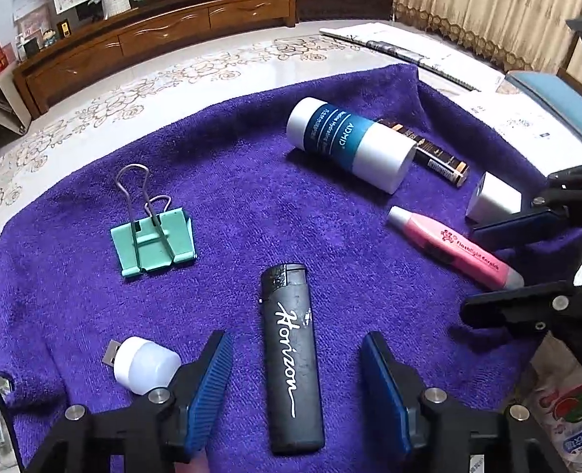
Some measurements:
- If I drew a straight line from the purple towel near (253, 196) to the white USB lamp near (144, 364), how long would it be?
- 10.8 cm
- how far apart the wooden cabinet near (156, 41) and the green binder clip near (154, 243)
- 187.7 cm
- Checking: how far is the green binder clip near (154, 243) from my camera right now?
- 13.8 cm
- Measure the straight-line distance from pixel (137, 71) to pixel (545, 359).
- 192.2 cm
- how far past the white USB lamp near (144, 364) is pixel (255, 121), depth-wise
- 9.3 cm
